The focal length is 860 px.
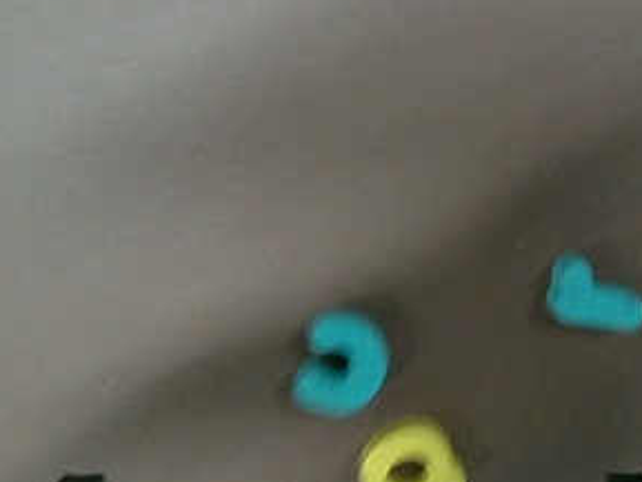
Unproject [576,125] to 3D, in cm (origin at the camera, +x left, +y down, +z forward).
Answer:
(-6.8, -3.1, 22.2)

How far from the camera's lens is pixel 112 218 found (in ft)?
0.73

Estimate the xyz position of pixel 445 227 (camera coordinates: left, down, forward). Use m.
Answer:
(-0.033, -0.004, 0.227)

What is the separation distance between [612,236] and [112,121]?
0.441ft

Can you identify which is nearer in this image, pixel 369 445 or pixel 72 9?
pixel 72 9

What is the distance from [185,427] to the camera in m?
0.23

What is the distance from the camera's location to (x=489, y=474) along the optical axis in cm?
24.3

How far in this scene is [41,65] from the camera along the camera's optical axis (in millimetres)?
213

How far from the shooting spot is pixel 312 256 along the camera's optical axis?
8.93 inches

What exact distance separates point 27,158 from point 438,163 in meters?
0.10

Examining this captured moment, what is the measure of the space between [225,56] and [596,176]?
0.10 m

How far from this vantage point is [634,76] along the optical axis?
0.722 feet

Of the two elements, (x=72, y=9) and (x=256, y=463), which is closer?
(x=72, y=9)

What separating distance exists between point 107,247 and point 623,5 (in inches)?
5.79

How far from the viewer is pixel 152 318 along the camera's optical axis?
0.749 ft

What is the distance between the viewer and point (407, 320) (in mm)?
232

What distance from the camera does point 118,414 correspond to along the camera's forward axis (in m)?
0.23

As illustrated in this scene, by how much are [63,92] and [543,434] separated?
157 millimetres

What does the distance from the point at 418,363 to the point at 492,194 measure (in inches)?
1.96

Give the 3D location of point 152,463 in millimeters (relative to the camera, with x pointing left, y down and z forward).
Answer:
(44, 58, 237)
